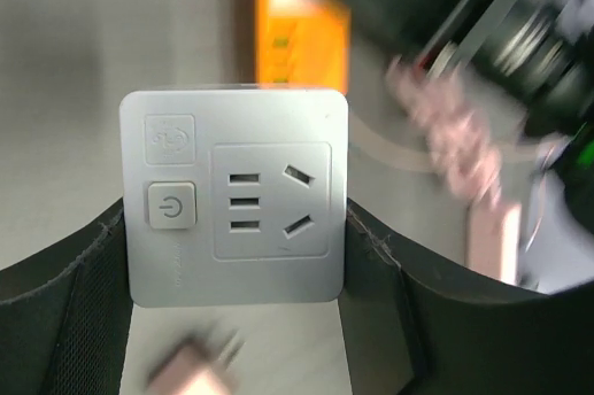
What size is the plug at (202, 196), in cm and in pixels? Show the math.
Physical size ≈ 5.7 cm
Endpoints: (125, 199), (346, 193)
Apparent size = √((346 − 125)² + (199 − 193)²) = 221 px
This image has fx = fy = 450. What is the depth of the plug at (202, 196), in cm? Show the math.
Depth = focal length × physical size ÷ apparent size = 450 × 5.7 ÷ 221 = 11.6 cm
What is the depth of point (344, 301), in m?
0.125
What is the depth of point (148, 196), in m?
0.113
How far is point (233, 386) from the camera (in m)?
0.293
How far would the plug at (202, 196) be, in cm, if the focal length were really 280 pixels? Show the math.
Depth = focal length × physical size ÷ apparent size = 280 × 5.7 ÷ 221 = 7.2 cm
